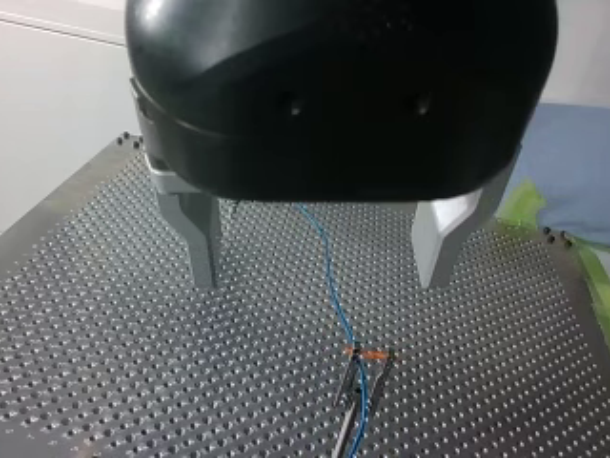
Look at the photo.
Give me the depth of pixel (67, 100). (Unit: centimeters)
155.8
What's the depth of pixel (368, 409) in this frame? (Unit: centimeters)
58.9
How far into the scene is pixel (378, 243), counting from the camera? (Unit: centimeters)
89.3
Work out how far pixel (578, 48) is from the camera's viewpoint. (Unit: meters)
1.432
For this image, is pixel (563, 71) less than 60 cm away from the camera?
no
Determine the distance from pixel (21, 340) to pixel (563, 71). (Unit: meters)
1.364
